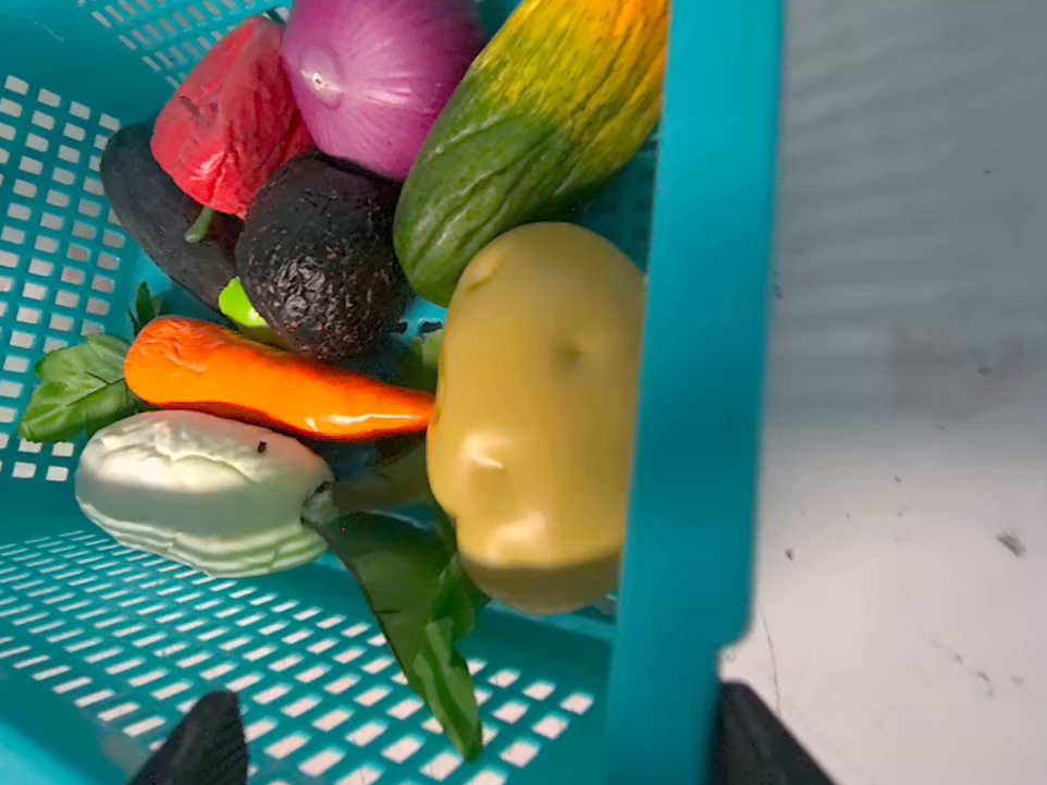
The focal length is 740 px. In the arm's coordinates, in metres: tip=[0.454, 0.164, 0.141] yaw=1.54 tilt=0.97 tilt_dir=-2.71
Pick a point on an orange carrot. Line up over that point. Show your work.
Orange carrot: pixel (194, 367)
Going straight down, the gripper lands at: (713, 664)
Error right in the picture ≈ -0.165 m
Error up in the picture ≈ 0.091 m
Picture right, in the arm's axes = (cos(yaw), sin(yaw)) = (cos(1.54), sin(1.54)) = (0.031, 1.000)
Picture up, in the arm's axes = (-sin(yaw), cos(yaw)) = (-1.000, 0.031)
Move = error right × picture right + error up × picture up = -0.165 × (0.031, 1.000) + 0.091 × (-1.000, 0.031) = (-0.096, -0.162) m
New position = tip + move = (0.454, 0.164) + (-0.096, -0.162) = (0.358, 0.002) m
Distance to move = √((-0.096)² + (-0.162)²) = 0.188 m
Lined up before the move (within 0.02 m)? 0.188 ≥ 0.02, so no
